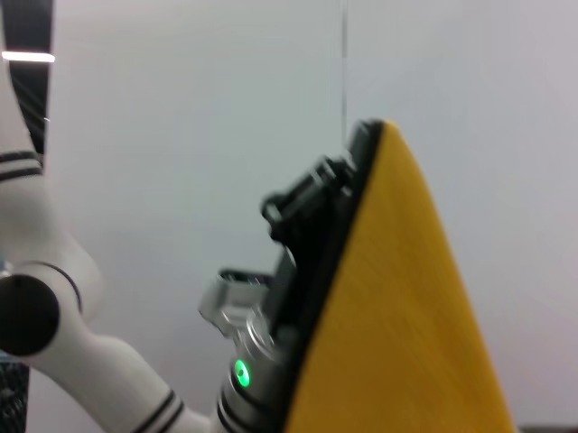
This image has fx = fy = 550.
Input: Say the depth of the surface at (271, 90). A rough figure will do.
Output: 0.80 m
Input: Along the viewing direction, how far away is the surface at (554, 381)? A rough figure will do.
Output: 0.75 m
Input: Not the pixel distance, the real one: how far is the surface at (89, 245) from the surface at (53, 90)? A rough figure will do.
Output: 0.23 m
